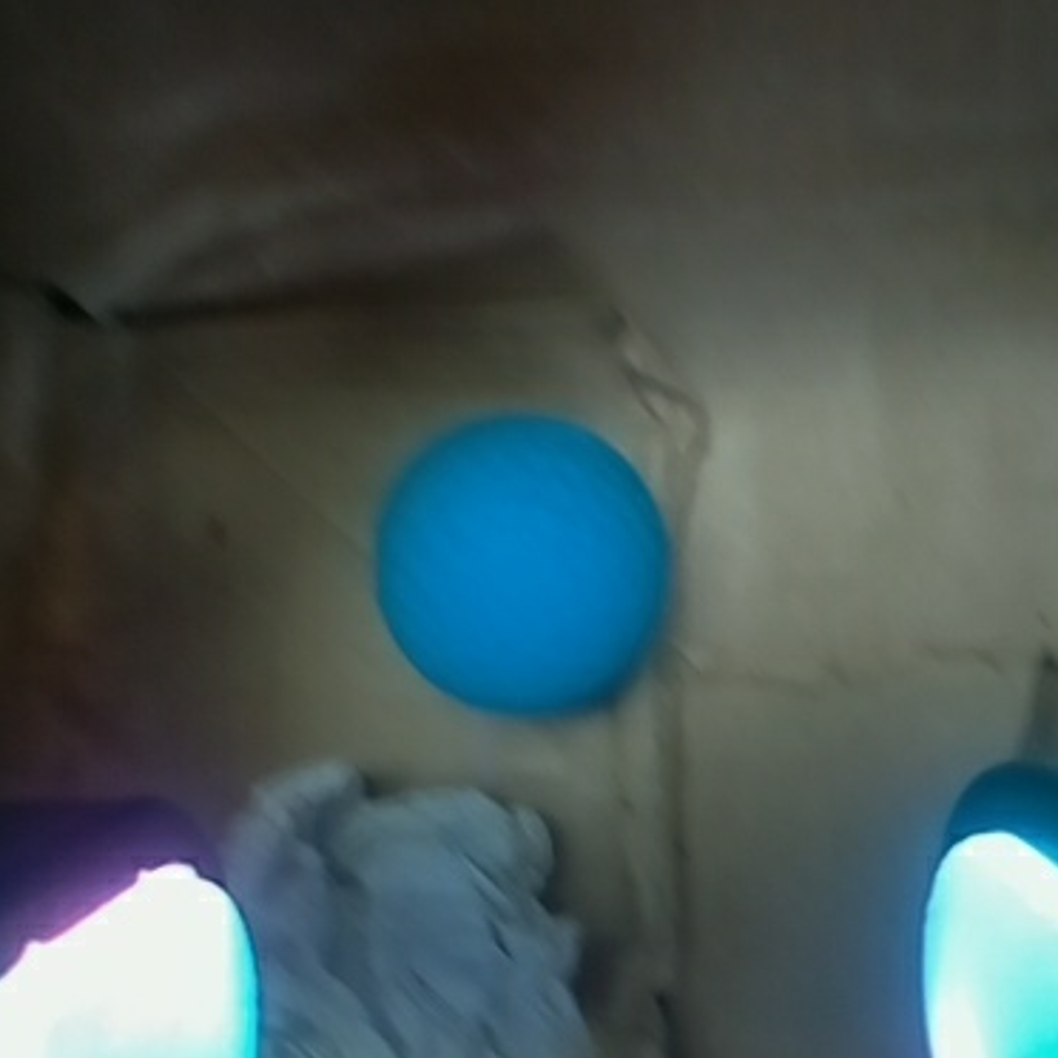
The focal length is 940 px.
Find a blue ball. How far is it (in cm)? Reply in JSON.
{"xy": [524, 564], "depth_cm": 12.2}
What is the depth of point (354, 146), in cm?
13.5
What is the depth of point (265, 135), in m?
0.129
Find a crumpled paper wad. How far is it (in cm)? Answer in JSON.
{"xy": [410, 971], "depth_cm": 11.5}
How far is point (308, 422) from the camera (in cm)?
15.7
